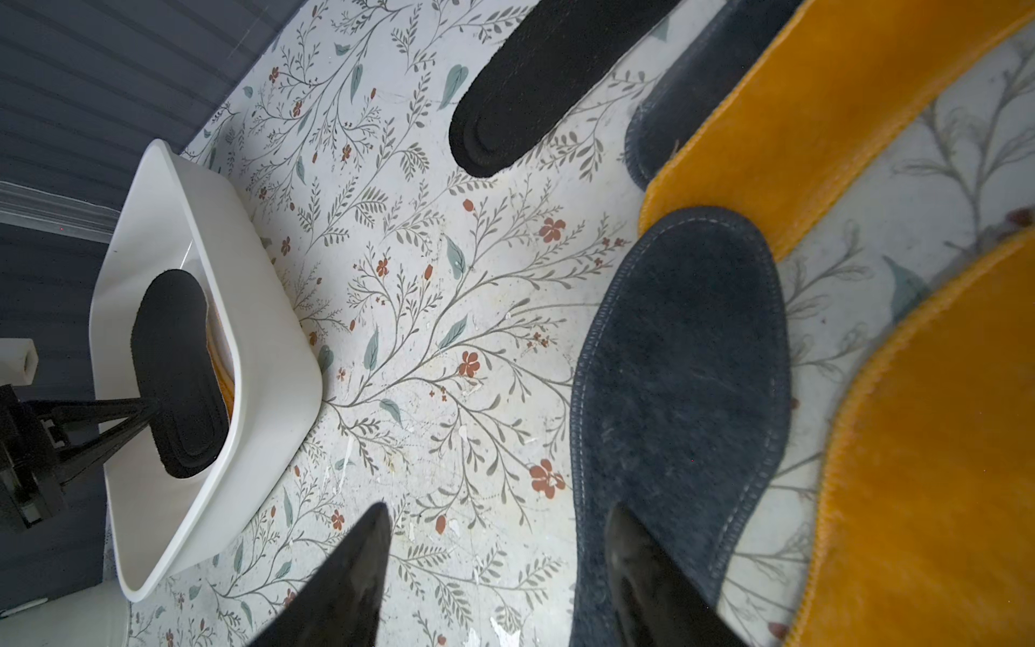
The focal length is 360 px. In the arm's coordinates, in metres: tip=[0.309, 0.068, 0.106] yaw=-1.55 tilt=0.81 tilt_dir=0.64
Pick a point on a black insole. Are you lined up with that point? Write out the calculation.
Black insole: at (167, 342)
Spot straight below the gripper: (602, 462)
Error right in the picture ≈ -0.431 m
Error up in the picture ≈ 0.068 m
Picture right, in the arm's axes = (cos(yaw), sin(yaw)) = (cos(-1.55), sin(-1.55)) = (0.021, -1.000)
Picture up, in the arm's axes = (-sin(yaw), cos(yaw)) = (1.000, 0.021)
Move = error right × picture right + error up × picture up = -0.431 × (0.021, -1.000) + 0.068 × (1.000, 0.021) = (0.059, 0.432) m
Target = tip + move = (0.309, 0.068) + (0.059, 0.432) = (0.368, 0.500) m
Distance to move = √(0.059² + 0.432²) = 0.436 m
Lined up (within 0.02 m)? 0.436 ≥ 0.02, so no
